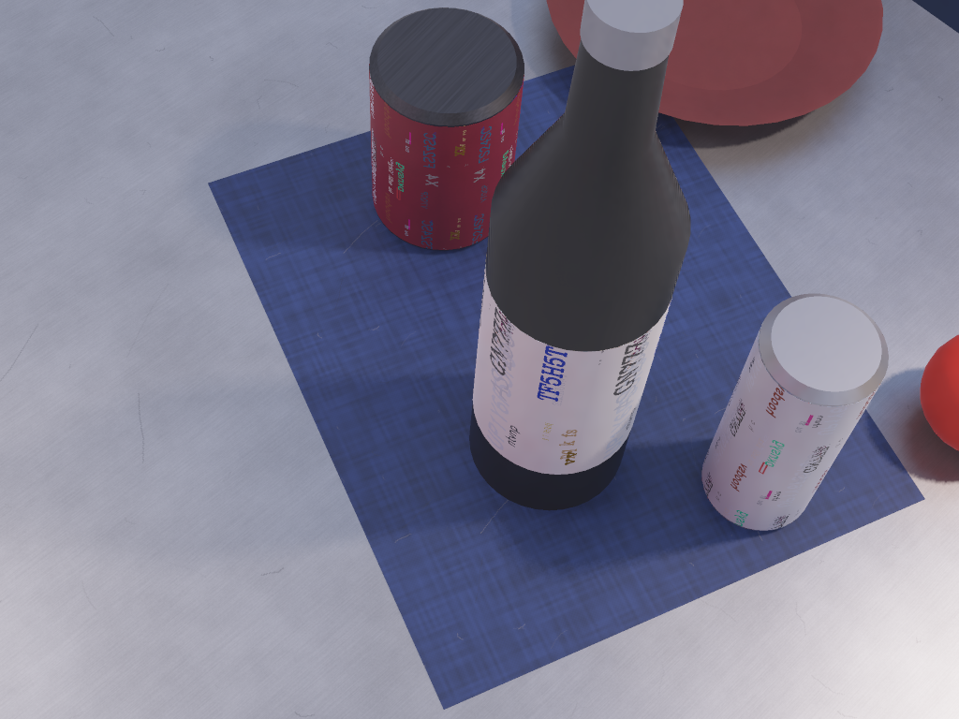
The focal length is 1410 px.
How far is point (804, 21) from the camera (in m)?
0.84
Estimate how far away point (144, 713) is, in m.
0.62
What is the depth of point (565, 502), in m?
0.67
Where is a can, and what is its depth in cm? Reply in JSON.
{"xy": [442, 124], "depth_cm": 65.4}
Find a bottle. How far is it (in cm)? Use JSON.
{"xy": [581, 271], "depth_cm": 50.7}
